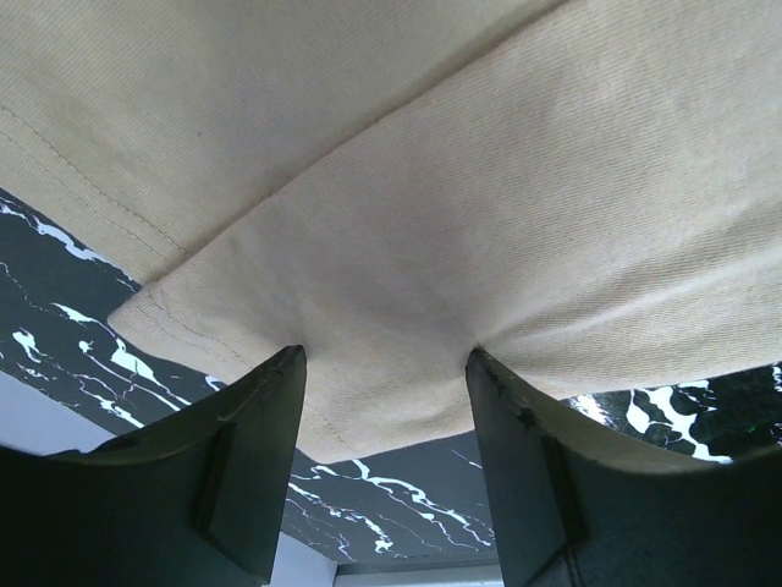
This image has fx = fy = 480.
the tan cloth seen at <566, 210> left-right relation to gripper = right
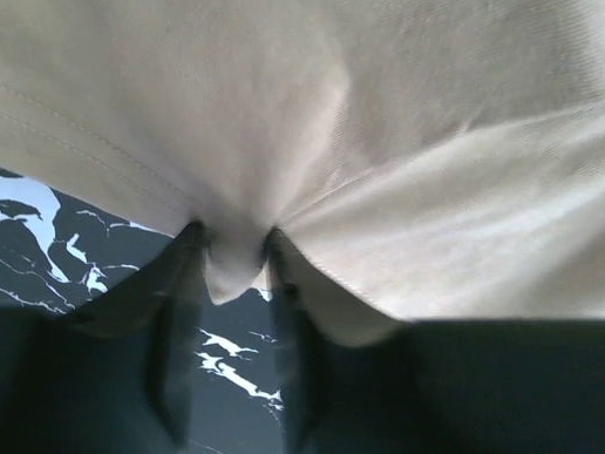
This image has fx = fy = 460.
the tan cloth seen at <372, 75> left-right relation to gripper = right
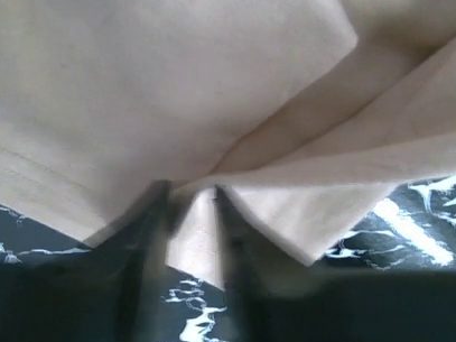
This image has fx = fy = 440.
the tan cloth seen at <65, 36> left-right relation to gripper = left
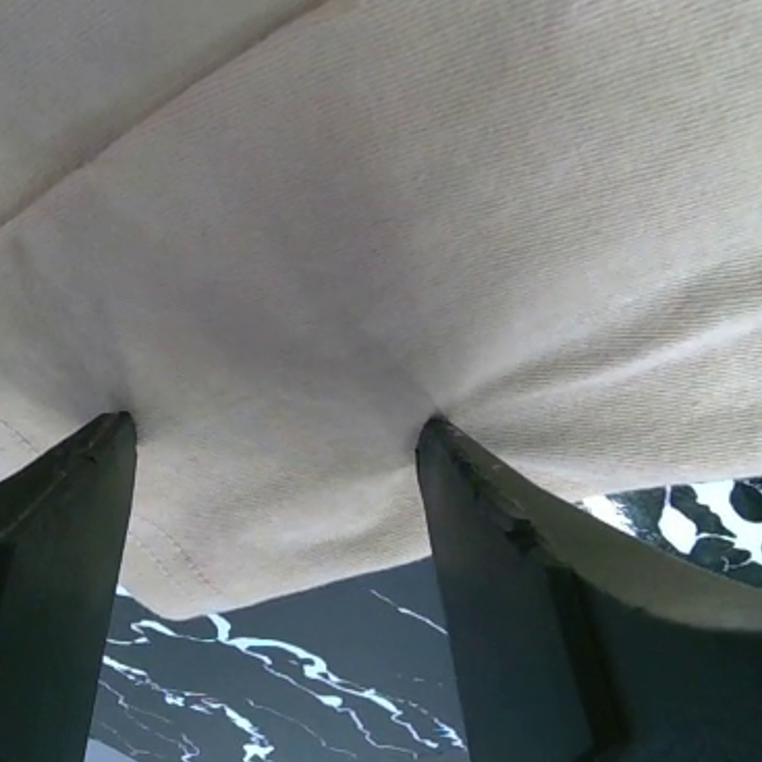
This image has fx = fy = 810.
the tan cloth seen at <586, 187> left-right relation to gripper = right
